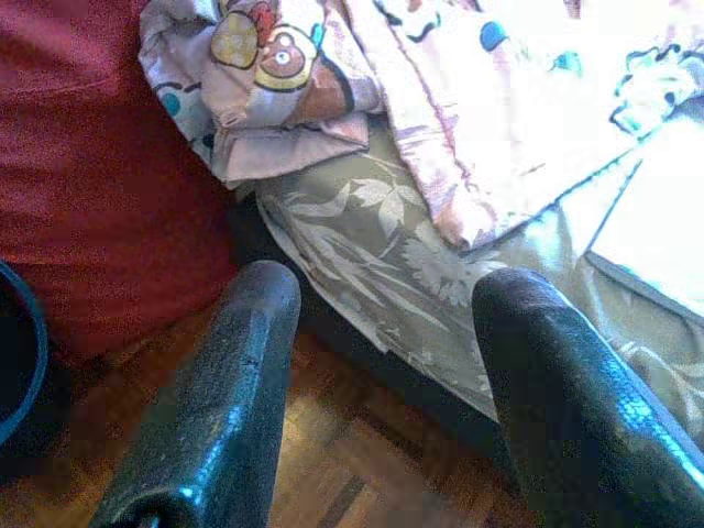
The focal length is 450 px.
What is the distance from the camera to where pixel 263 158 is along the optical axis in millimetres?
505

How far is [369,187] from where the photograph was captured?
0.494m

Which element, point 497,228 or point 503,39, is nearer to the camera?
point 497,228

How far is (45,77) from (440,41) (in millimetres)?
441

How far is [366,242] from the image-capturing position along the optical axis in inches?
20.43

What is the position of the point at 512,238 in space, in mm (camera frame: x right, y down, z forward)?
(157, -28, 448)

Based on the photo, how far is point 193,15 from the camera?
52.2 cm

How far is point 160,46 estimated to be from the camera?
53.4cm

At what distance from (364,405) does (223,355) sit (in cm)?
74.3

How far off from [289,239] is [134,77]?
28.1 cm

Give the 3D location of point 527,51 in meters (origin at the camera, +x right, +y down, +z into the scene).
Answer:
(0.222, -0.279, 0.570)

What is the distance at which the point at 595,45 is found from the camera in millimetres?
597

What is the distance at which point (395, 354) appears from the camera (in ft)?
2.106

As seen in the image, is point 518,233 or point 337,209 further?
point 337,209

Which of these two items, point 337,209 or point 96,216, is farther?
point 96,216

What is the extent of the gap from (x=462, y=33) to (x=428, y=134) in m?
0.190

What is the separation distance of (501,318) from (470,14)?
63.6 cm

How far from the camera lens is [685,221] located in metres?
0.459

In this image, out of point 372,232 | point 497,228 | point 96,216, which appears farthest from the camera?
point 96,216

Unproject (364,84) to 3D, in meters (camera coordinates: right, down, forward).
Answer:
(0.009, -0.194, 0.473)

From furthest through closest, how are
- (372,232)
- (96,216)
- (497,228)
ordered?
1. (96,216)
2. (372,232)
3. (497,228)

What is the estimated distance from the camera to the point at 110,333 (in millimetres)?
773

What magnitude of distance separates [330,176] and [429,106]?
134 millimetres
